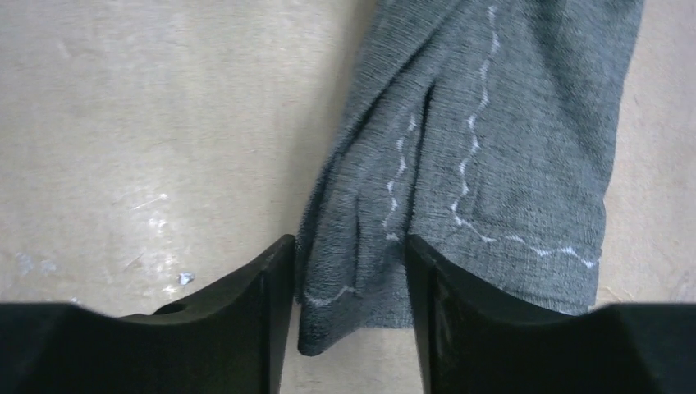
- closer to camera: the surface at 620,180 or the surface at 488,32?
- Closer: the surface at 488,32
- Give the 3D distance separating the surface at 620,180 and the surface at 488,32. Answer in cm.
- Just about 10.8 centimetres.
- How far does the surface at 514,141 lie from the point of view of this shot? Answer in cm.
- I'd estimate 15.1 centimetres.
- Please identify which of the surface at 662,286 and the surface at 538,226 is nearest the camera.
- That's the surface at 538,226.
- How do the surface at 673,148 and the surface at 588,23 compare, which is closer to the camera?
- The closer one is the surface at 588,23.
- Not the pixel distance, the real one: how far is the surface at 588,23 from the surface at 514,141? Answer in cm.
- They're about 5.4 centimetres apart.
